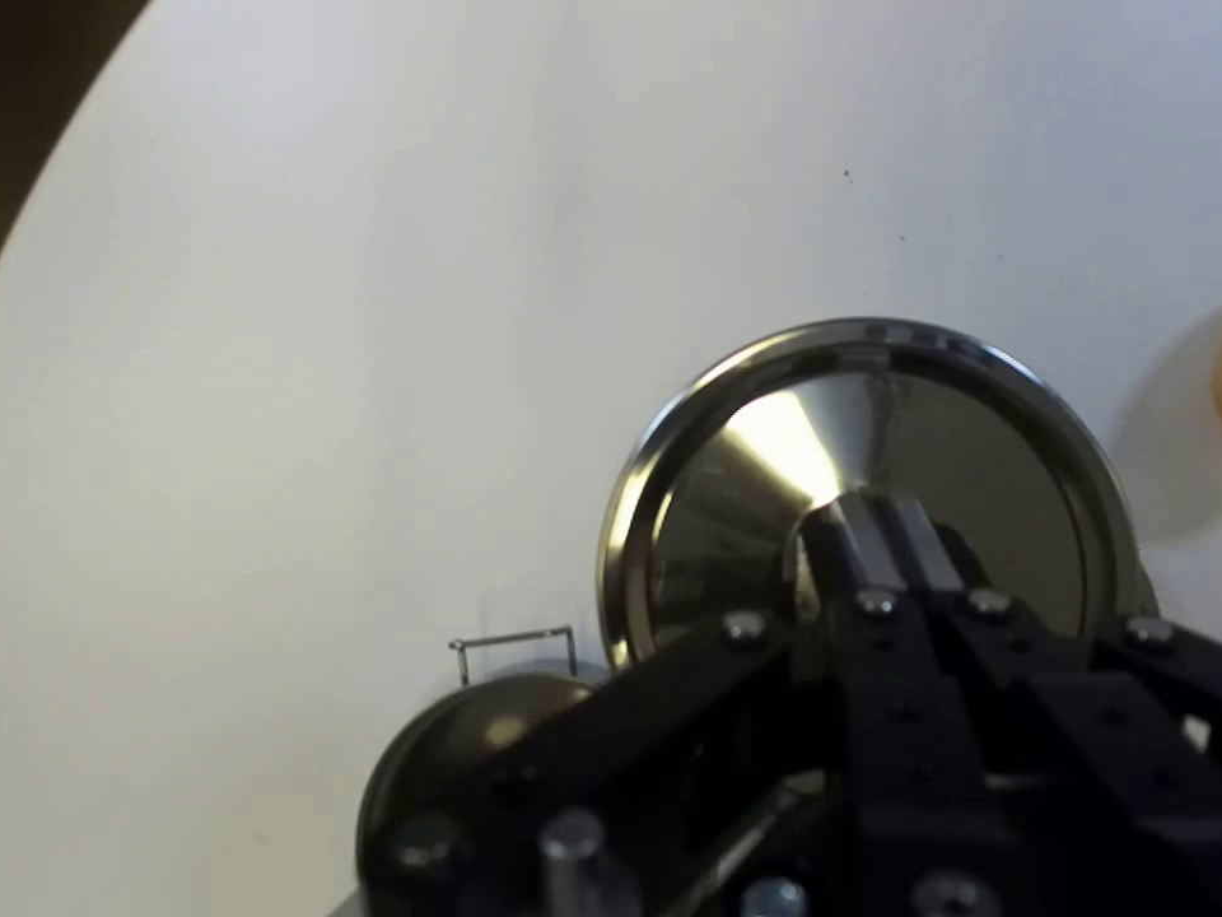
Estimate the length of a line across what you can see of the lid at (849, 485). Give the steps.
True size ≈ 9.8 cm
Edges: (608, 502), (1108, 467)
Size in the image = sqrt((1108 - 608)^2 + (502 - 467)^2) = 501 px
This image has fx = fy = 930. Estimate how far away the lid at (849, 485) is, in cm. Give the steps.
Distance = focal length * true size / size in the image = 930 * 9.8 / 501 = 18.2 cm
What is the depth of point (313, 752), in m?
0.290
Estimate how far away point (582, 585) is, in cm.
28.4
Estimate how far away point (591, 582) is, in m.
0.284
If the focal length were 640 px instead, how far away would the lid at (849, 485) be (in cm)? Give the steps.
Distance = focal length * true size / size in the image = 640 * 9.8 / 501 = 12.5 cm
